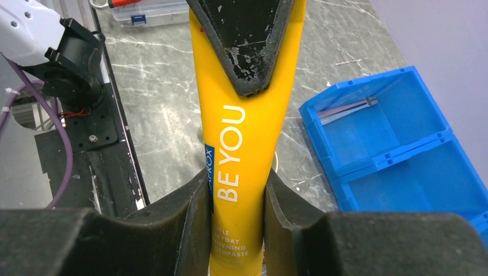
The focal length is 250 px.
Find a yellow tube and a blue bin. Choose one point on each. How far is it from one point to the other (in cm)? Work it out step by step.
Yellow tube: pixel (243, 120), depth ≈ 9.5 cm
Blue bin: pixel (393, 159), depth ≈ 41.4 cm
Offset in the image plane ≈ 24.9 cm
Depth offset = 41.4 − 9.5 = 31.9 cm
Total distance = √(offset in the image plane² + depth offset²) = √(24.9² + 31.9²) = 40.5 cm
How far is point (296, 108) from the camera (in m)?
0.534
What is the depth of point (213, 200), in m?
0.113
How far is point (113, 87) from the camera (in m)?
0.452
